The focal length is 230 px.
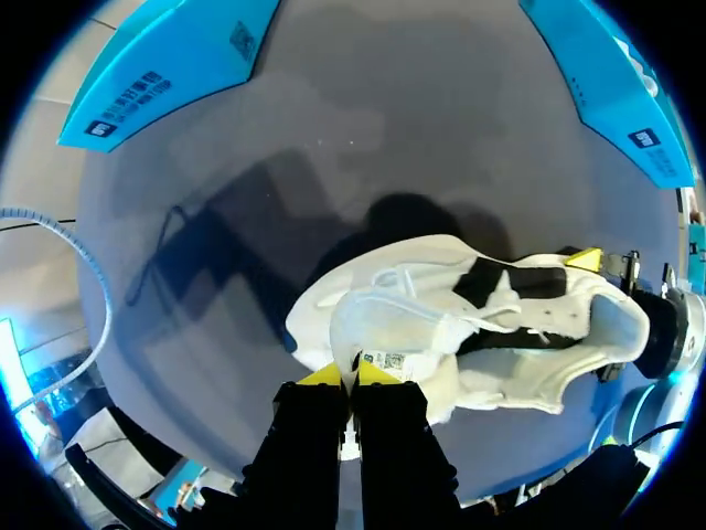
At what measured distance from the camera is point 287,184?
189 millimetres

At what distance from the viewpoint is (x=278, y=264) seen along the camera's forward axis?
199 mm

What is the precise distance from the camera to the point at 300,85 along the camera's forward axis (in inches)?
6.79

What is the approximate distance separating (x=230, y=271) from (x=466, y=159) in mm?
241

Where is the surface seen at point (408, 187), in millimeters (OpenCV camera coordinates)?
(47, -68, 179)

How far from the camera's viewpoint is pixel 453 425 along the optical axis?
0.674ft

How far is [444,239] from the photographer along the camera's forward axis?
0.543 ft

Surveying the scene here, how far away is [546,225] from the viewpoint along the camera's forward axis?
0.17 metres

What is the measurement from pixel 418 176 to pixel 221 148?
0.20 meters

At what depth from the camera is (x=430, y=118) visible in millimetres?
167

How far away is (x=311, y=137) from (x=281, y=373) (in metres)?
0.23

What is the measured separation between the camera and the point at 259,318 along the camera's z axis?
20.9 centimetres

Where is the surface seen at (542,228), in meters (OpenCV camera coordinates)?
(0.185, -0.041, 0.167)

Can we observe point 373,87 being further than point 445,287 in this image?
Yes

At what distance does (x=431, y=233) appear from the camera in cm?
18.2

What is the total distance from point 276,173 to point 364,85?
0.12 metres

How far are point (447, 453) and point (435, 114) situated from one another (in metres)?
0.38

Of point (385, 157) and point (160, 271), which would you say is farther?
point (160, 271)

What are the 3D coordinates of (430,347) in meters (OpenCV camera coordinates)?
(0.043, 0.041, 0.117)

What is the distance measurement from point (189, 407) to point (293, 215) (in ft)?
1.10

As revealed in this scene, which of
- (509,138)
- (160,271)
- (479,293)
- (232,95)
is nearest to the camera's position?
(479,293)

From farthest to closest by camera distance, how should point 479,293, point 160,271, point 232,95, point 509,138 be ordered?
point 160,271 > point 232,95 > point 509,138 > point 479,293

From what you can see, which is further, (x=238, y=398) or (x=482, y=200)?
(x=238, y=398)
